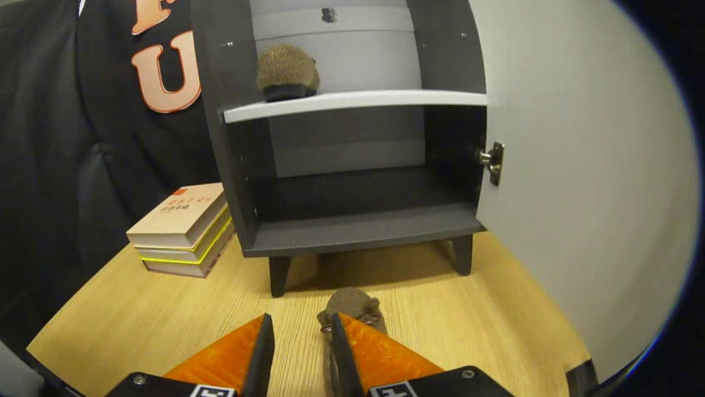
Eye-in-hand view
> Determine the distance from the wooden table at [132, 320] to the metal handle at [493, 161]. No need to be exact. Write numbers in words.
sixty-three centimetres
> Determine the distance from the point at [406, 341] to the dark grey shoe cabinet at [341, 231]. No need to be exact. Write numbers in words.
twenty centimetres
> Determine the distance from the point at [197, 168] to the point at [340, 67]. No need to be exact. Write numbers in words.
fifty-nine centimetres
> Determine the distance from the point at [354, 71] to the point at [248, 170]. No need to be exact. Write numbers in words.
thirty-two centimetres
> Determine the distance from the point at [355, 229] to the point at [108, 147]. No need to be exact. Write numbers in words.
ninety-five centimetres
> How far away from the viewer does the metal handle at [493, 161] sit? No need to be exact. Write numbers in words.
thirty centimetres
> Looking at this photo, what's the depth of the wooden table at [132, 320]? No need to be exact. Write numbers in words.
thirty-two centimetres
> Distance of the point at [354, 71] from the lens? No need to be exact. Write numbers in words.
fifty centimetres
